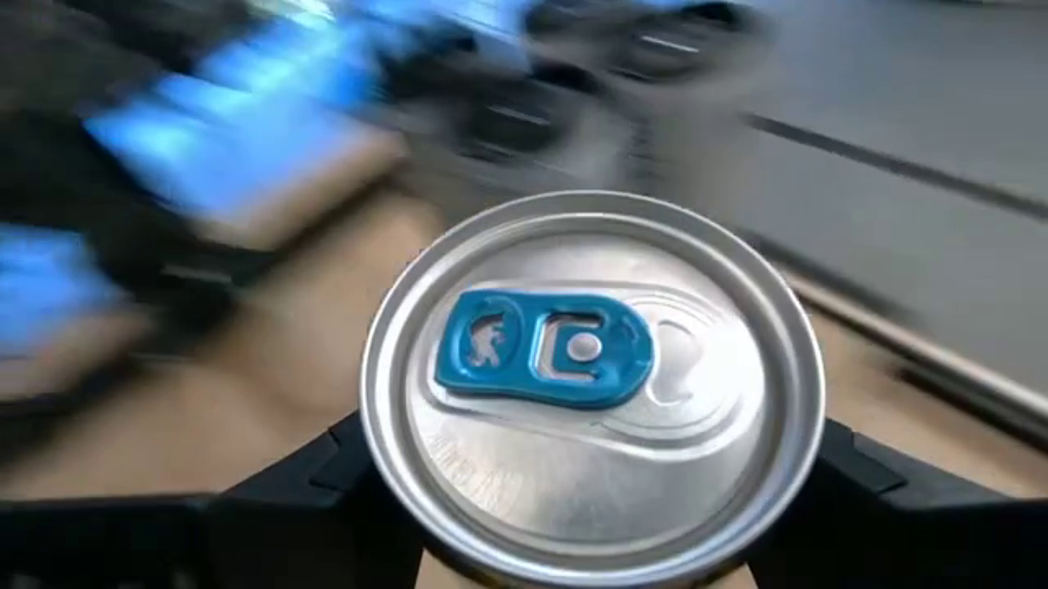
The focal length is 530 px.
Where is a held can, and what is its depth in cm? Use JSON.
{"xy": [588, 385], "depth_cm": 7.3}
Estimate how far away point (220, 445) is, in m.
0.47
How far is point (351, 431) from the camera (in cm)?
7.3
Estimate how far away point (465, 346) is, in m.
0.08
